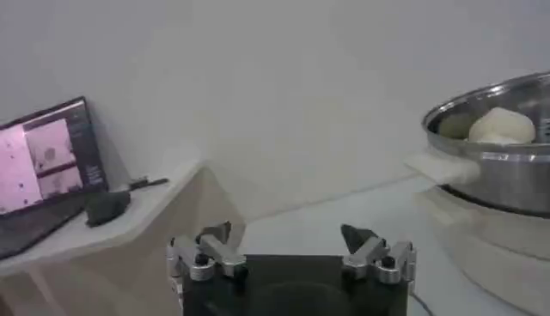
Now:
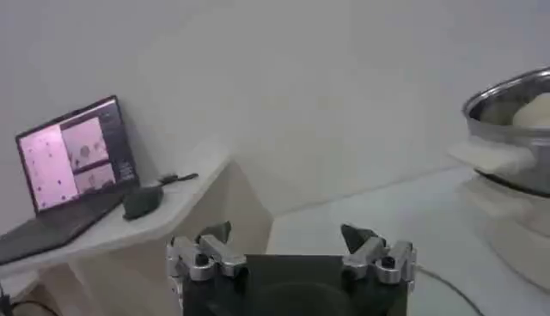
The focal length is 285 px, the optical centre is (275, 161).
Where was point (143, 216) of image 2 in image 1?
[106, 222]
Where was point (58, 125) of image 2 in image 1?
[21, 126]
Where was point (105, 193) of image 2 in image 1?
[70, 198]
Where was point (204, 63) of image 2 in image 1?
[177, 66]
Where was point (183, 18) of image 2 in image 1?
[156, 21]
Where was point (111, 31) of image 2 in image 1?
[80, 30]
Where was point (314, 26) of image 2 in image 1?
[287, 34]
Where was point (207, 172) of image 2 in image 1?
[178, 176]
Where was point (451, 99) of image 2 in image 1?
[417, 110]
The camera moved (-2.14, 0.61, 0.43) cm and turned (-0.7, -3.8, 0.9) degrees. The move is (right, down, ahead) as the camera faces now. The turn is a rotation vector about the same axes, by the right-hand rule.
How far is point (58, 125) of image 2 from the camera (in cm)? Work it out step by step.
Match in image 1: (21, 126)
Lens distortion: small
Corrected for the turn = (21, 126) rotated by (0.7, 3.8, -0.9) degrees = (52, 128)
Disparity in x = 52 - 58 = -6 px, too small to triangulate
Estimated depth: about 80.1 cm
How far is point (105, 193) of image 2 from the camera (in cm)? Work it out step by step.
Match in image 1: (70, 198)
Lens distortion: small
Corrected for the turn = (70, 198) rotated by (0.7, 3.8, -0.9) degrees = (98, 196)
Disparity in x = 98 - 105 = -7 px, too small to triangulate
Estimated depth: about 77.2 cm
